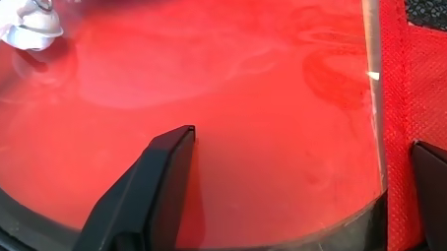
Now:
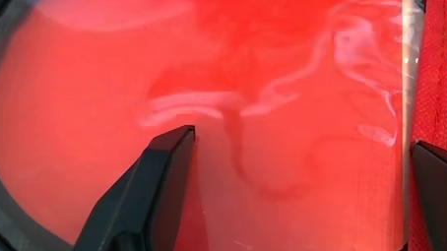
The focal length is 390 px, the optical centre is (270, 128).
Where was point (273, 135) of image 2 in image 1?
[249, 105]
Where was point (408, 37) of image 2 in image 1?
[367, 7]
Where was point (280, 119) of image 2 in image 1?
[254, 91]
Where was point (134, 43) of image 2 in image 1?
[109, 40]
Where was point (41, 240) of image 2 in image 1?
[32, 222]
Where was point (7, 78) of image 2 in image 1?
out of view
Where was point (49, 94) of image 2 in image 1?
[30, 92]
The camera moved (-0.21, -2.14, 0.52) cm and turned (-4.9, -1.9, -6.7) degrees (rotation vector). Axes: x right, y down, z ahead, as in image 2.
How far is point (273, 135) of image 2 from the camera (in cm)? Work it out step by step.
Same point in image 1: (249, 105)
Lens distortion: small
Corrected for the turn = (249, 105) rotated by (4.9, 1.9, 6.7) degrees = (267, 70)
Shift in y = 70 − 135 = -65 px
Pixels from centre = 70 − 128 = -58 px
Depth = (focal length × move down − pixels from centre × move ahead) / shift = (390 × (-2.14) − (-58) × 0.52) / (-65) = (-834.6 − (-30.16)) / (-65) = -804.44 / (-65) = 12.4 cm
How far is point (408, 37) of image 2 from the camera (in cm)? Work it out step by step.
Same point in image 1: (367, 7)
Lens distortion: small
Corrected for the turn = (367, 7) rotated by (4.9, 1.9, 6.7) degrees = (400, -18)
Shift in y = -18 − 37 = -55 px
Pixels from centre = -18 − 128 = -146 px
Depth = (focal length × move down − pixels from centre × move ahead) / shift = (390 × (-2.14) − (-146) × 0.52) / (-55) = (-834.6 − (-75.92)) / (-55) = -758.68 / (-55) = 13.8 cm
